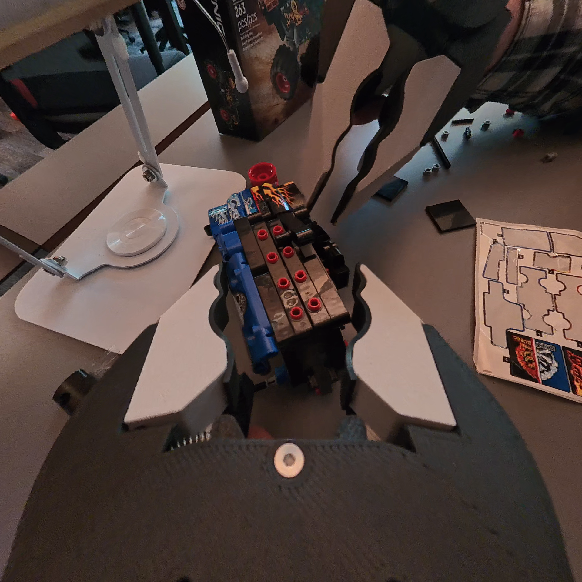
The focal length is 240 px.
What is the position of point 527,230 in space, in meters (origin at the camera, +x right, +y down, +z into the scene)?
(0.205, -0.052, 0.212)

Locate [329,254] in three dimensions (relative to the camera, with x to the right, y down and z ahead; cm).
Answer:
(2.1, -2.1, 13.8)

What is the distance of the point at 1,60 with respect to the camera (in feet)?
0.38

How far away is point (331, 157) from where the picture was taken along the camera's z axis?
0.14 meters

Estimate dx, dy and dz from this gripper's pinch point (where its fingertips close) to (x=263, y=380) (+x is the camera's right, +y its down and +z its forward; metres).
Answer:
(-0.019, 0.078, 0.019)

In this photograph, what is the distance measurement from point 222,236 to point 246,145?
23.8cm

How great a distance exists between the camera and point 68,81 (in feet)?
2.52

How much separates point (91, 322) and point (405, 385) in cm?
25.4

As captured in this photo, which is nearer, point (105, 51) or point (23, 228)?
point (105, 51)

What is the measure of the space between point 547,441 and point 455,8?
0.24 m

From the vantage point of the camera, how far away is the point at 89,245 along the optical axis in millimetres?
257

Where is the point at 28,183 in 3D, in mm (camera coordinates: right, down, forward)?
(-362, -149, 337)

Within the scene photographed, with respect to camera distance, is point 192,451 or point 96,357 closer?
point 192,451

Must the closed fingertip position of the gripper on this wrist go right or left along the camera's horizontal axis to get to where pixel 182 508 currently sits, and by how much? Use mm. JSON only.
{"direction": "left", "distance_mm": 19}

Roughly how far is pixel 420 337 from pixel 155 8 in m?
3.41

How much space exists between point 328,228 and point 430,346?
17.8 cm

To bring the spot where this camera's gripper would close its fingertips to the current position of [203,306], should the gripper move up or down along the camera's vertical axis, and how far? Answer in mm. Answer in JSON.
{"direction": "down", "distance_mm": 22}

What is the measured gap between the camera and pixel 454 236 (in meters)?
0.22

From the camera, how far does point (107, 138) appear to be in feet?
1.23

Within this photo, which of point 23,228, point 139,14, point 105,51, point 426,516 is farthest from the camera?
point 139,14

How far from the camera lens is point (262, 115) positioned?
0.30 metres

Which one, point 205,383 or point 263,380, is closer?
point 205,383

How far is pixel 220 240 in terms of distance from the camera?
15.0 centimetres

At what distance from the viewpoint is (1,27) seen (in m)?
0.11

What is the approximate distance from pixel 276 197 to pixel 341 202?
0.136 feet

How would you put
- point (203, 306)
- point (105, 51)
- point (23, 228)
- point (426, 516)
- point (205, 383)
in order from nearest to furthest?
point (426, 516)
point (205, 383)
point (203, 306)
point (105, 51)
point (23, 228)

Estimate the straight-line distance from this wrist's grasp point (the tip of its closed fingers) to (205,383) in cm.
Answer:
9.6
